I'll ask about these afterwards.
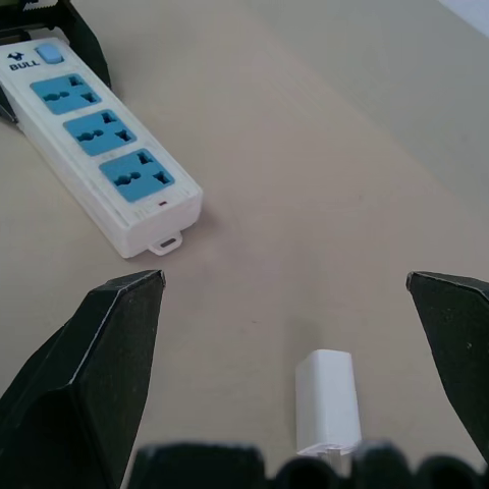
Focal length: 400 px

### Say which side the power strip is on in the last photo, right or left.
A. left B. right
A

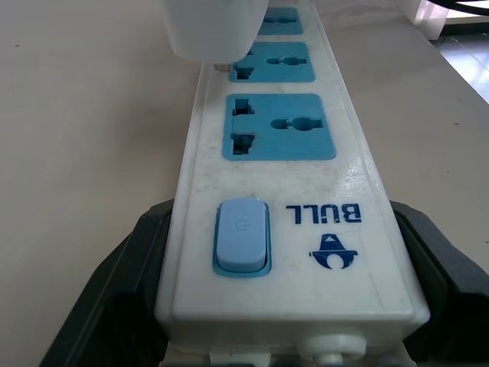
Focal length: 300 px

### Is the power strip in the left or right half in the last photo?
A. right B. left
A

